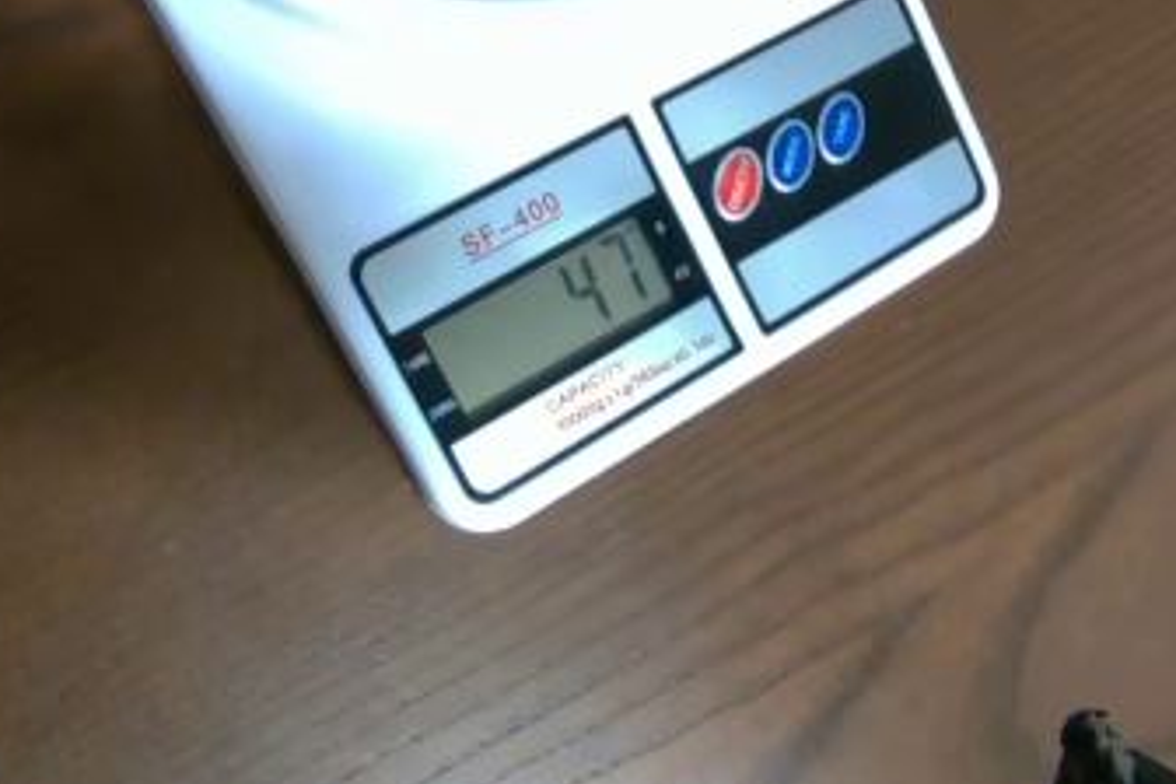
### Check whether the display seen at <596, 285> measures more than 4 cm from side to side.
no

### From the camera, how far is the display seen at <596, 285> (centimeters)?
I'd say 23.1 cm.

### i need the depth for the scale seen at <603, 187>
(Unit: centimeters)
It's 23.2 cm away.

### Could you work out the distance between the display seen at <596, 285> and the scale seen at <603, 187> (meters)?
Straight line: 0.020 m.

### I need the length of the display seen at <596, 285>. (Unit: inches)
It's about 2.0 in long.

